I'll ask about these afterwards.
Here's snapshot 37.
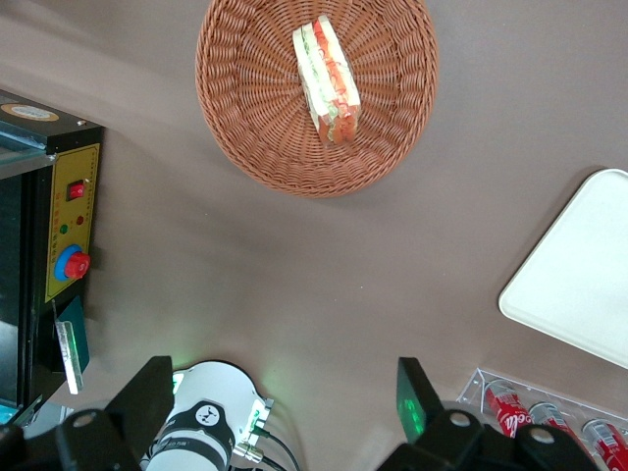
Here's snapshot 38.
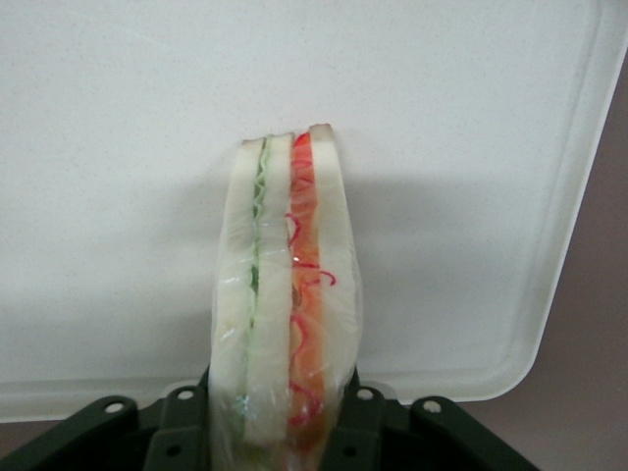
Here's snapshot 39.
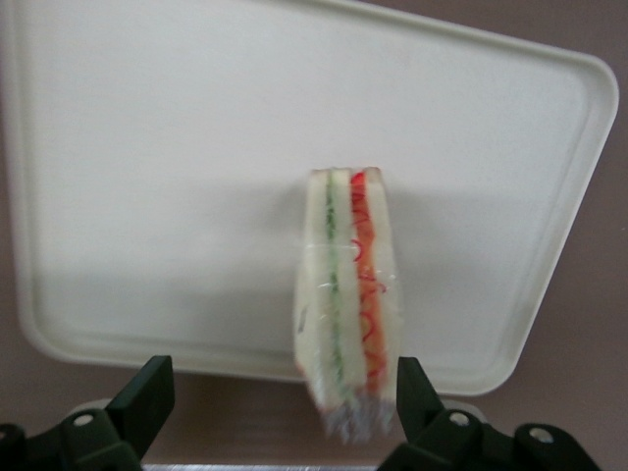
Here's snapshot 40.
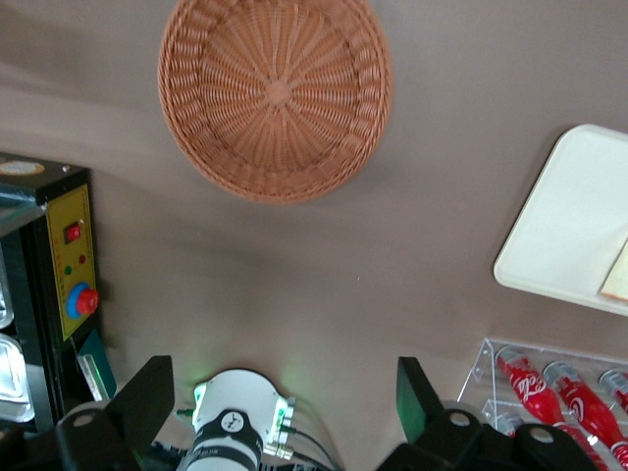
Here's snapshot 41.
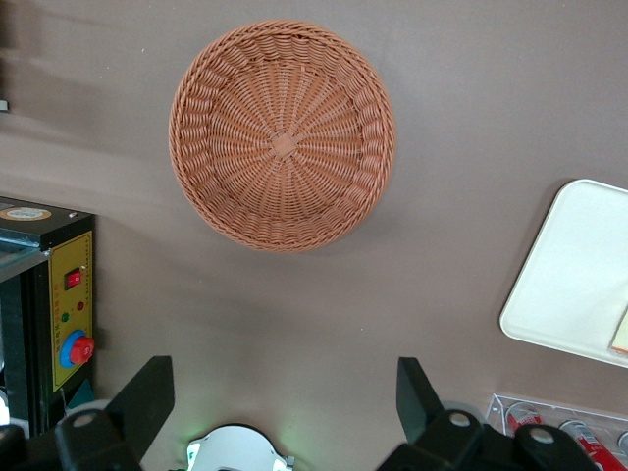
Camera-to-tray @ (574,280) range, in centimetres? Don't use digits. Fifty-eight centimetres.
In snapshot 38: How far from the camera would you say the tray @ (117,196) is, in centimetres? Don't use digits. Nineteen centimetres.
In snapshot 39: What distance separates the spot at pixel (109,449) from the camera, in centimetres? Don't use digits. Nine centimetres.
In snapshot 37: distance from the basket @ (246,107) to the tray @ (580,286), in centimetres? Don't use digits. Fifty-seven centimetres.
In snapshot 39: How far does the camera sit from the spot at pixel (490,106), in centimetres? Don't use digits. Twenty-five centimetres.
